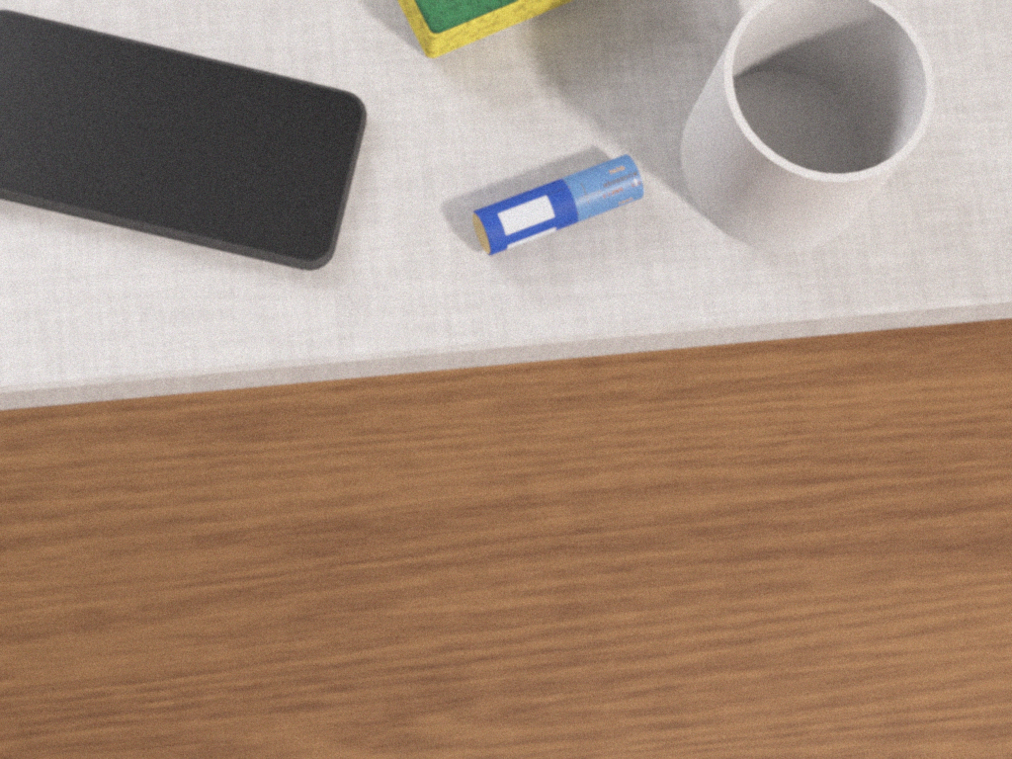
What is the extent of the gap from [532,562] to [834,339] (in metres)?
0.333

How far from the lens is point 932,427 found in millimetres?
1753

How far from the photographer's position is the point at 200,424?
1.681 m

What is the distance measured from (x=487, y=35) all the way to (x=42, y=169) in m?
0.181

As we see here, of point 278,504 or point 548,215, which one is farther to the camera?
point 278,504

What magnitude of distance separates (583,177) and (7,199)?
0.218m

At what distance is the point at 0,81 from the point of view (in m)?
0.770

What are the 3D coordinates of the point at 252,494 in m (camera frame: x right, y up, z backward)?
(-0.209, -0.095, -1.672)

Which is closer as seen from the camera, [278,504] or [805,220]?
[805,220]

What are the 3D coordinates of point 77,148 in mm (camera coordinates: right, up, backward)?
(-162, 87, -766)

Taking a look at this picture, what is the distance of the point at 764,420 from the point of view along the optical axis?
173.7 centimetres

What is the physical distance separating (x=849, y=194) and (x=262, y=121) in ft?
0.735

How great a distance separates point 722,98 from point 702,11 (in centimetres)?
10.1

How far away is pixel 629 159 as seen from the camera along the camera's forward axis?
2.562 ft

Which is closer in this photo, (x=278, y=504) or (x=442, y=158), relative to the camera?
(x=442, y=158)

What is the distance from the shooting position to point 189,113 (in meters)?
0.775

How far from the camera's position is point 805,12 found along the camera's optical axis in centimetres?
75.8

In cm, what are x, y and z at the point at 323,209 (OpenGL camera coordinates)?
(-6.9, 6.5, -77.1)

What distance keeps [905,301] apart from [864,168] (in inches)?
2.20

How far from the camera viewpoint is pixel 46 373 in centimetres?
75.2

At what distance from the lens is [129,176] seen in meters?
0.766
